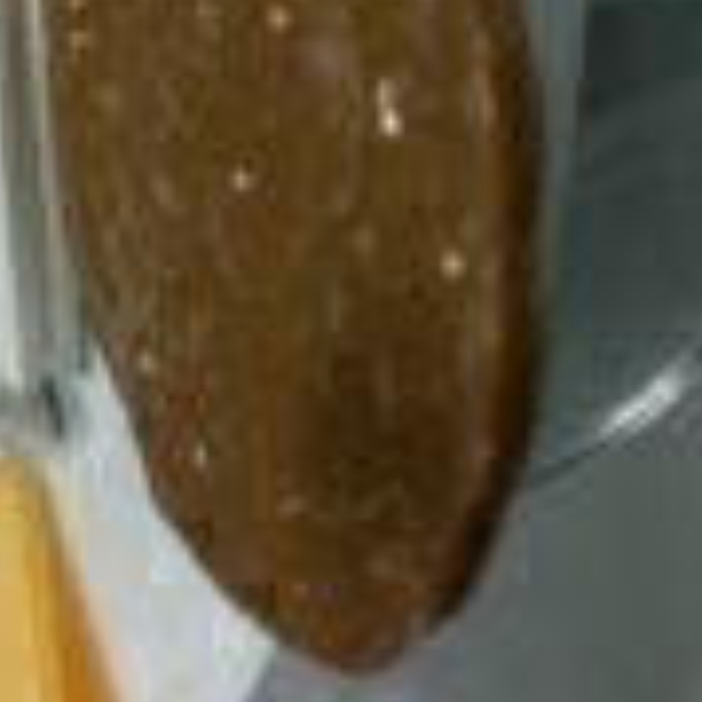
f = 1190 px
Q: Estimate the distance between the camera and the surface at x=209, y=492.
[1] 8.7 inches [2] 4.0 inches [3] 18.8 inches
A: 2
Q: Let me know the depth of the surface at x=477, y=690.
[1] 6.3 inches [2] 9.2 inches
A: 2
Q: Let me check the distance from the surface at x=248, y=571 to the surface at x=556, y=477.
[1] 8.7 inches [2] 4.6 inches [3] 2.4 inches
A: 2
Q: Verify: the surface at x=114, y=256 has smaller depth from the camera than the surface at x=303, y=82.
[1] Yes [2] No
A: 2
